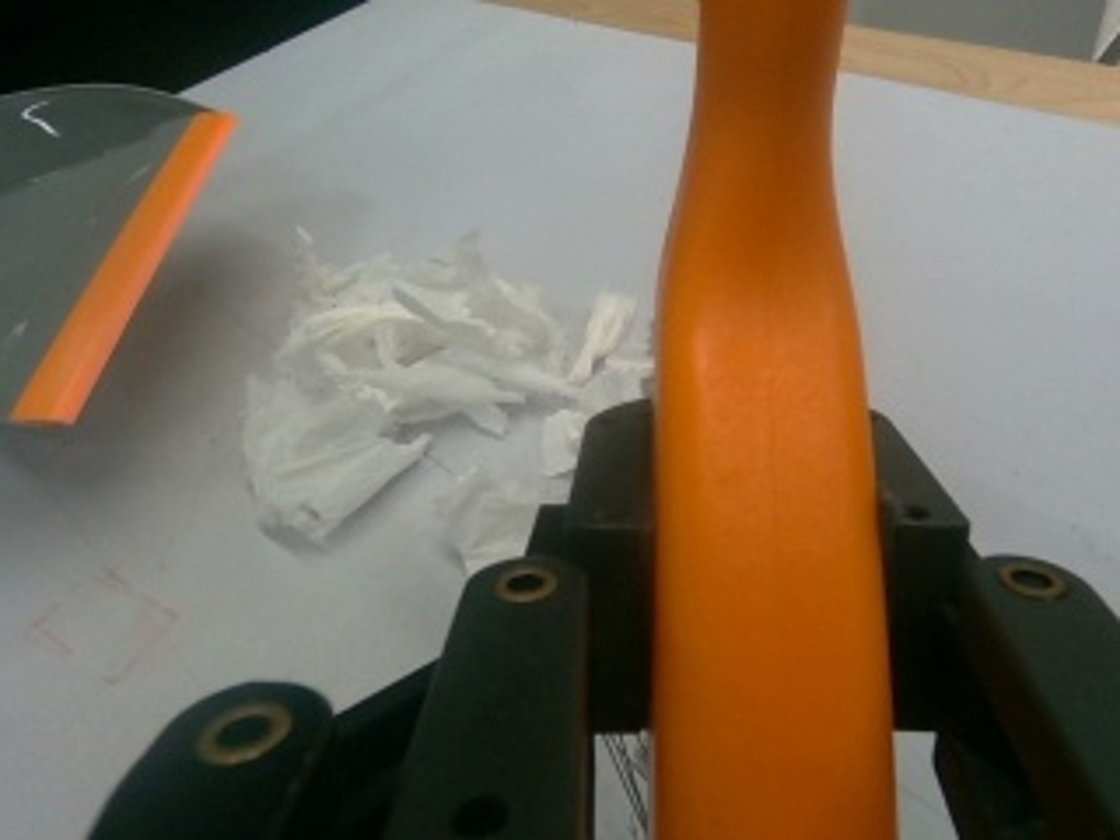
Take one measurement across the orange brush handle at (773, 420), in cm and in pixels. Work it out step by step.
Actual size ≈ 2.3 cm
Edges: (659, 420), (866, 420)
Size in the image = 866 − 659 = 207 px
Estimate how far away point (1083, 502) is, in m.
0.212
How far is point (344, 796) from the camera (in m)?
0.061
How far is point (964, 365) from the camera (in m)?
0.253
